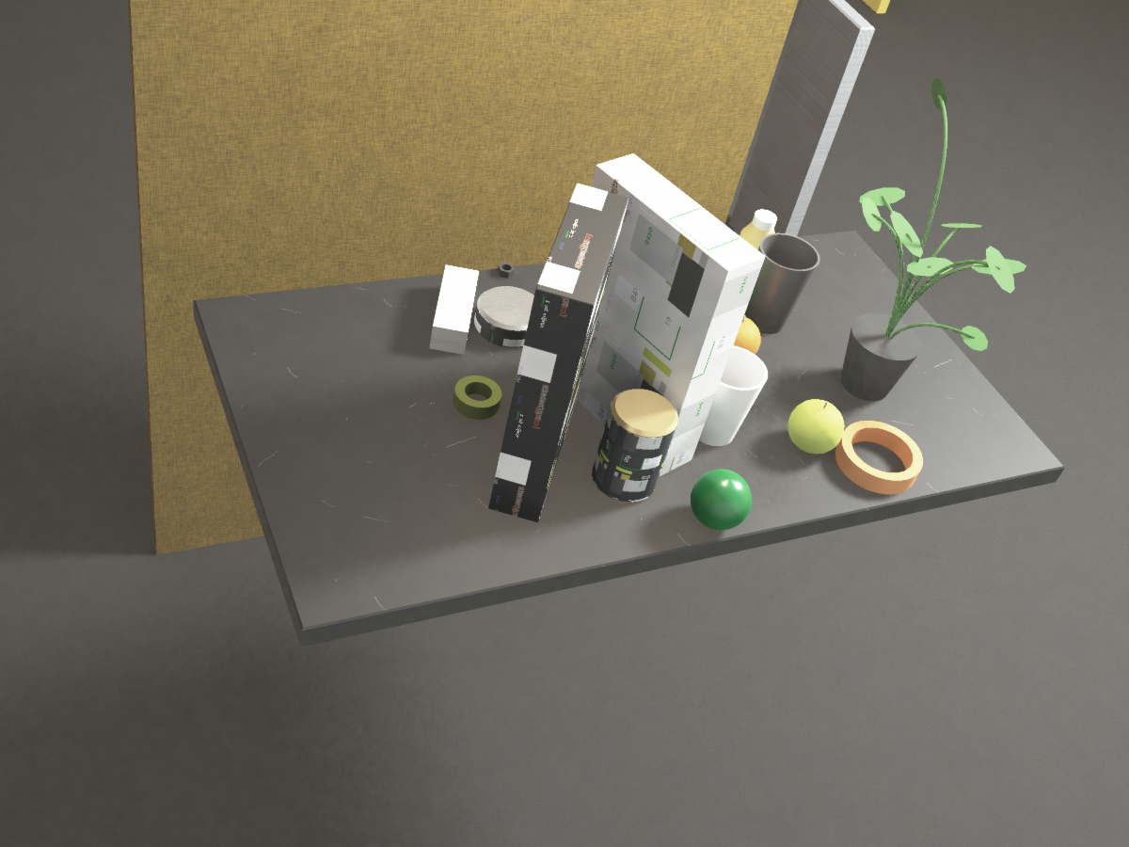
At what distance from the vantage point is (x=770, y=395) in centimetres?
159.8

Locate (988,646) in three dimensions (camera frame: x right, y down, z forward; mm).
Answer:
(827, 434, 2498)

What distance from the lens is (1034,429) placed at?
3018mm

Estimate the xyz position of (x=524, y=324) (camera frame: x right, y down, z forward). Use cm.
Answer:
(-4.9, -12.0, 155.4)

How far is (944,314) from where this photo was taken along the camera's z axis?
10.799 feet

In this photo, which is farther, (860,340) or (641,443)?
(860,340)

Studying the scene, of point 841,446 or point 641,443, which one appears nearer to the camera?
point 641,443

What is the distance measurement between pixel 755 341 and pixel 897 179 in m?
2.354

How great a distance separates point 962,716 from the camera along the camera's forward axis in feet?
7.746

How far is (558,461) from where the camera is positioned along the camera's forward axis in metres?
1.444

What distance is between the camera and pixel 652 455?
136.7 centimetres

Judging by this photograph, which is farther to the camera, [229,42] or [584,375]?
[229,42]

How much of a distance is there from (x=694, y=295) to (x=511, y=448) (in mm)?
244

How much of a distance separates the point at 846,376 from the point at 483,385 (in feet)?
1.550

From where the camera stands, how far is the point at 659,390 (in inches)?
55.09

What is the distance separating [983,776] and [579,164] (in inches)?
50.63

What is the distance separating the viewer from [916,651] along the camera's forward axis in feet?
8.050

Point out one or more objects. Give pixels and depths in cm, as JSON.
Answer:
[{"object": "ball", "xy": [721, 500], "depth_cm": 136.8}]
